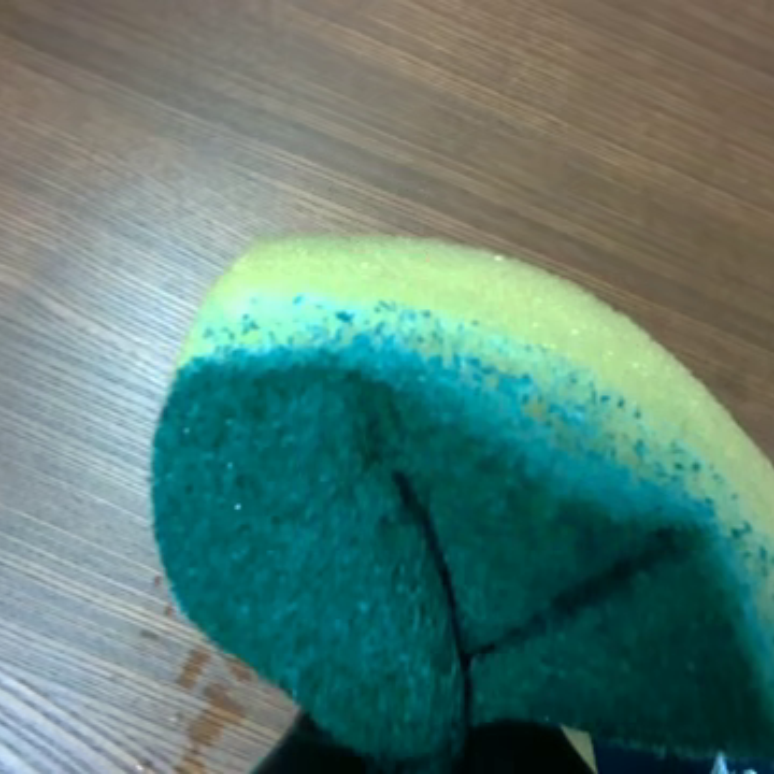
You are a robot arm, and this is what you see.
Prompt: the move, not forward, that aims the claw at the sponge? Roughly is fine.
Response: Relative to where the gripper currently aims, the sponge lies 1cm to the right and 4cm up.

